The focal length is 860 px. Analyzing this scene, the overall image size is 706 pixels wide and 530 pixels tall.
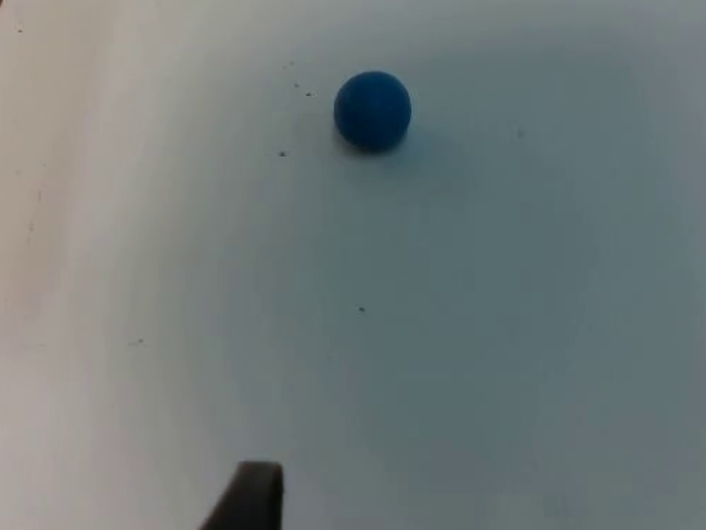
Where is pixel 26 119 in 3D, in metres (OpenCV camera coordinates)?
(-0.205, -0.092, 0.538)

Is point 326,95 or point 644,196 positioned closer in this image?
point 644,196

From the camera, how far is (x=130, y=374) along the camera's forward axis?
43.1cm

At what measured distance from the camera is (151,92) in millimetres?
539

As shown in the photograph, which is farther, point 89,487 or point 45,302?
point 45,302

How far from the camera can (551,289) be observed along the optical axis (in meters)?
0.430

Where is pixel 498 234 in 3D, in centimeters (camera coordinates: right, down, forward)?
(7.5, -1.6, 45.2)

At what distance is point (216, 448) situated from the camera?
0.404 meters

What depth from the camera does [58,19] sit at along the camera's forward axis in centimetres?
58.8

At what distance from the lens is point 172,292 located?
0.455 meters

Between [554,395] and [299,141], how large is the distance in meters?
0.209

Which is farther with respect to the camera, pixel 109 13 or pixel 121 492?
pixel 109 13

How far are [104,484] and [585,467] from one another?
0.722ft

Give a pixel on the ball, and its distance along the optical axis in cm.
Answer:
(372, 109), 46.5 cm

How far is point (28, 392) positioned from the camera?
0.431 m

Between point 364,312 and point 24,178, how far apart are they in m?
0.229

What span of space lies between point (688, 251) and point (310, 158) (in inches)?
8.11

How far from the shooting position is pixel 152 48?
0.561 metres
